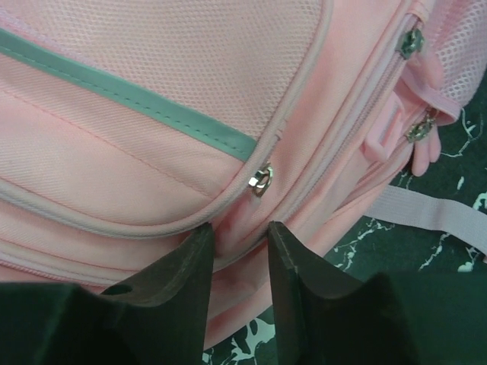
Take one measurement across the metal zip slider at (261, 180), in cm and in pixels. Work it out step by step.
Physical size ≈ 1.2 cm
Opposite edges: (252, 190), (272, 170)
Size in the image = sqrt((272 - 252)^2 + (190 - 170)^2) = 28 px
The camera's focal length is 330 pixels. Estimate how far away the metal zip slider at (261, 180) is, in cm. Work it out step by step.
Distance from the camera = focal length * physical size / size in the image = 330 * 1.2 / 28 = 14.1 cm
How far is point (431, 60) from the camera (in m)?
0.162
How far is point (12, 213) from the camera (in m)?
0.121
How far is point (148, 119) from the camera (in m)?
0.119
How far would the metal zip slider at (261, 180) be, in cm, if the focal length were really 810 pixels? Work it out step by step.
Distance from the camera = focal length * physical size / size in the image = 810 * 1.2 / 28 = 34.7 cm
